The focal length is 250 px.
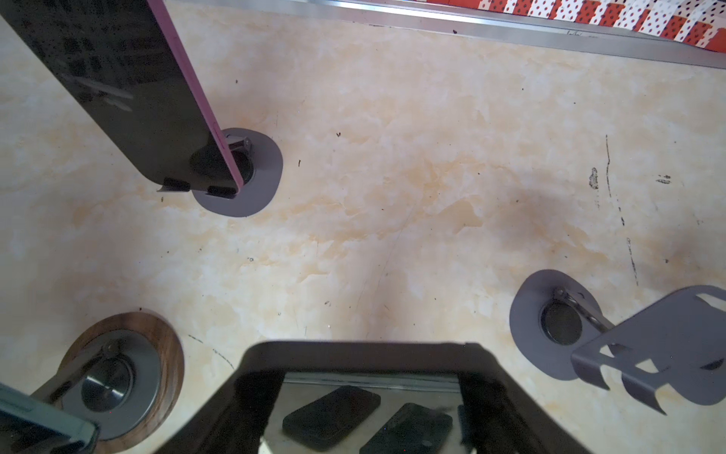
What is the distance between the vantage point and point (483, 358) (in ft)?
0.240

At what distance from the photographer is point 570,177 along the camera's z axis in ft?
0.848

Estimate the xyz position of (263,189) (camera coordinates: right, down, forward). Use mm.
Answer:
(-99, -28, 242)

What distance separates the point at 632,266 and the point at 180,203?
1.409 feet

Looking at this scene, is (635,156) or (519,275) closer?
(519,275)

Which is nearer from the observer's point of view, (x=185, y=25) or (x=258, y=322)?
(x=258, y=322)

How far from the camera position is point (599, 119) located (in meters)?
0.274

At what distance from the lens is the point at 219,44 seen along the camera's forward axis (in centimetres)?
27.2

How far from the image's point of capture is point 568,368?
0.725ft

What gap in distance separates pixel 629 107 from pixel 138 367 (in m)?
0.523

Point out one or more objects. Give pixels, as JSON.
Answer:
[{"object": "dark phone", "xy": [365, 396]}]

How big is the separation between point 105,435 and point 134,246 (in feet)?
0.436

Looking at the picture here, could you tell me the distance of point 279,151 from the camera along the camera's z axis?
25.0 cm

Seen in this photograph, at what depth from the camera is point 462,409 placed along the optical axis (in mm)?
70

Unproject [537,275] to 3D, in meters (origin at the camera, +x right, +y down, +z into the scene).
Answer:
(0.158, 0.047, 0.236)

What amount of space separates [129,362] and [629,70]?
559 mm

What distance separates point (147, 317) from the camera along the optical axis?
21.1 cm

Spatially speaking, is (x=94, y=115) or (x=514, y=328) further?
(x=514, y=328)
